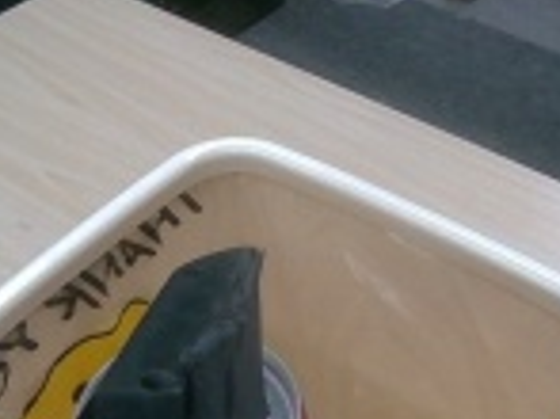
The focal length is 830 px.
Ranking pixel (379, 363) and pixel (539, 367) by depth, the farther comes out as pixel (379, 363).
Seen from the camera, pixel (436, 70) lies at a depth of 161 cm.
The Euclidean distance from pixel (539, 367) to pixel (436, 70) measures 142 cm.
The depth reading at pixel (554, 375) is 24 cm.
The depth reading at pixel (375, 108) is 52 cm.
